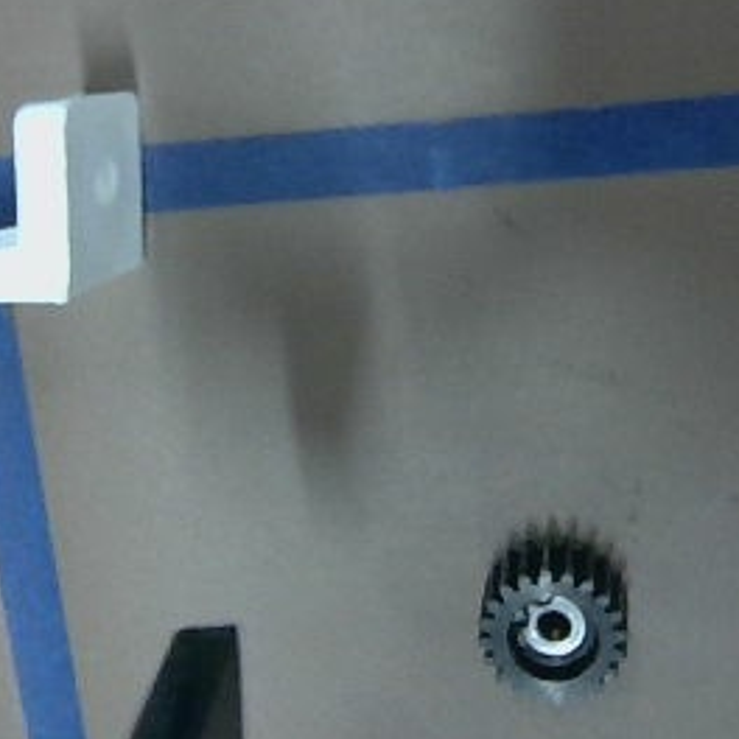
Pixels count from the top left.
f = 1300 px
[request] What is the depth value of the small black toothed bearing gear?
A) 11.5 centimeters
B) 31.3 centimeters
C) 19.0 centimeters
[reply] C
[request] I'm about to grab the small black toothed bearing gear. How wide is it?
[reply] 2.1 centimeters
